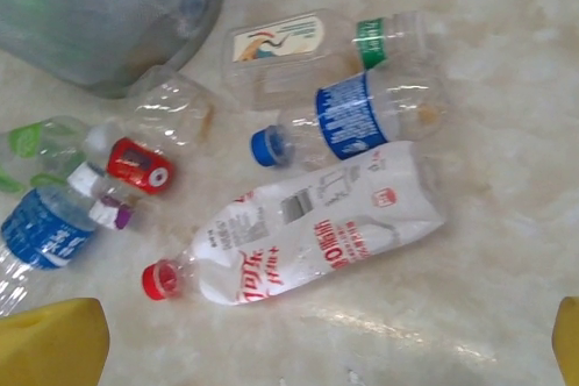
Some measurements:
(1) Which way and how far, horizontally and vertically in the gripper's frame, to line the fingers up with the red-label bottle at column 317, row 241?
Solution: 0.7 centimetres to the left and 11.6 centimetres down.
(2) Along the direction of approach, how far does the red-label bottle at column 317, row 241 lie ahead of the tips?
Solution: 17.9 centimetres.
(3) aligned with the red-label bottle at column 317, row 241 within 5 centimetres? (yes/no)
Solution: No.
